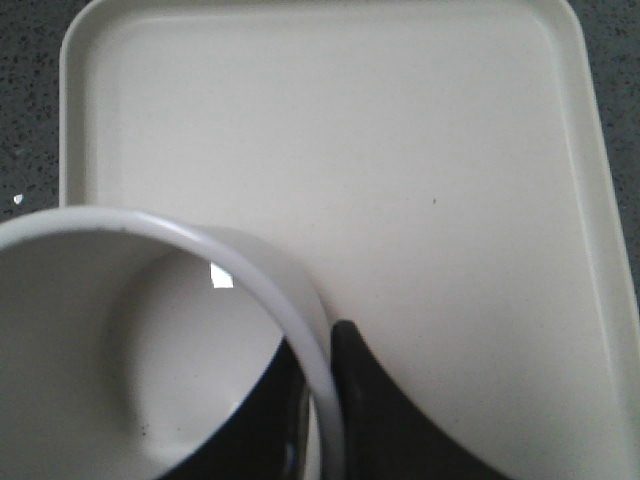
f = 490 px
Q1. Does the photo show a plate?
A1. yep

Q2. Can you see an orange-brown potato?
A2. nope

